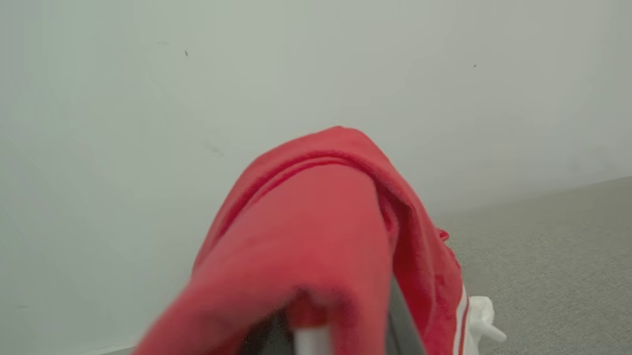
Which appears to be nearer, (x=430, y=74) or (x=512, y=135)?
(x=430, y=74)

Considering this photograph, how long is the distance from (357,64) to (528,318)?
508 millimetres

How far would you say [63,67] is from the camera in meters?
0.577

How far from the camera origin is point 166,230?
0.691 metres

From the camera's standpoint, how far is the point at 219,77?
0.638 m

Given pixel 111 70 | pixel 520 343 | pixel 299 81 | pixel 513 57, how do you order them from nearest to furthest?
pixel 520 343 < pixel 111 70 < pixel 299 81 < pixel 513 57

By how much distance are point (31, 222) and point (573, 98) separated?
3.611 feet

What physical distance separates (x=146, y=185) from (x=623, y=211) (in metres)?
0.708

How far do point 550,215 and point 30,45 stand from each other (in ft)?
2.473

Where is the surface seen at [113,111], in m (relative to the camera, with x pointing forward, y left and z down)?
(0.612, 0.314, -0.102)

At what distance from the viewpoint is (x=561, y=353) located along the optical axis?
0.911 ft

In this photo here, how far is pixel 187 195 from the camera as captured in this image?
2.239 ft

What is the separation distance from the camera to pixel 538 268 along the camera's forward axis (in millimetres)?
374

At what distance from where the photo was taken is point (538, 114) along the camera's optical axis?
0.829m

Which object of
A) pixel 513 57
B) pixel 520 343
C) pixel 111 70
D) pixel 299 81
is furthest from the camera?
pixel 513 57

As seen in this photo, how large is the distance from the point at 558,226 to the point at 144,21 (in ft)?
2.106

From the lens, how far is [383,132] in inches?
29.26

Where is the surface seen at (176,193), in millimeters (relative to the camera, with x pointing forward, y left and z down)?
(676, 240, 27)

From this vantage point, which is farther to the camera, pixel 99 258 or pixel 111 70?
pixel 99 258

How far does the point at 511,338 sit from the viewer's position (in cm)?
30.0

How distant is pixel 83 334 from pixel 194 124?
43.9cm

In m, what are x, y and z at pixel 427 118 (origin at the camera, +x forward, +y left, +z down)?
(0.759, -0.225, -0.119)

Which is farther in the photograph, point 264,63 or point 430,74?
point 430,74
